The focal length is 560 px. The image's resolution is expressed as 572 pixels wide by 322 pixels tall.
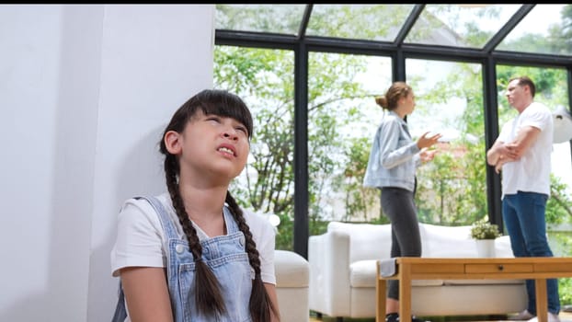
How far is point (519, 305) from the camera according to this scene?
13.9 feet

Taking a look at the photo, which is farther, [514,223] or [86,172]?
[514,223]

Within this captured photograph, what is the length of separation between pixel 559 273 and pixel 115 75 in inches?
109

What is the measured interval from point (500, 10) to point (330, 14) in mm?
1459

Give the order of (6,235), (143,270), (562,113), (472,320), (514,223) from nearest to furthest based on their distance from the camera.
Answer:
1. (143,270)
2. (6,235)
3. (514,223)
4. (472,320)
5. (562,113)

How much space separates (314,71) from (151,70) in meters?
3.78

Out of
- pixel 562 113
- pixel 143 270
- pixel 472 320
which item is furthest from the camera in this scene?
pixel 562 113

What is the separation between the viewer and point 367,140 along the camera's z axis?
4.98 metres

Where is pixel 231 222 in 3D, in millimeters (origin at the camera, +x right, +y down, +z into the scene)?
(-118, 132, 1215)

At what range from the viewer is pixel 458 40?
5168 millimetres

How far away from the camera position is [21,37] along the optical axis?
132 cm

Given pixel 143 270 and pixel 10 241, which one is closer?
pixel 143 270

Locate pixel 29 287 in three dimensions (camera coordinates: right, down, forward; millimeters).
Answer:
(-575, 284, 1268)

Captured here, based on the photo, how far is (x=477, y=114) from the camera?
17.4 ft

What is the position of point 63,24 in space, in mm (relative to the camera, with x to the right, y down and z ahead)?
(-533, -328, 1356)

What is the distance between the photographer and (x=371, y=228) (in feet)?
14.6

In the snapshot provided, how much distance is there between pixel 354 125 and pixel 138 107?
151 inches

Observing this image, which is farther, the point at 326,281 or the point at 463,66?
the point at 463,66

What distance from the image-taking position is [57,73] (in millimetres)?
1339

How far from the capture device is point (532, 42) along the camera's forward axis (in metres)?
5.21

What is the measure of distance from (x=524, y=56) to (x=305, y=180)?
2.47 m

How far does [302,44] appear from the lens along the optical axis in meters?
4.94

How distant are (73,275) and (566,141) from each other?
4.87m
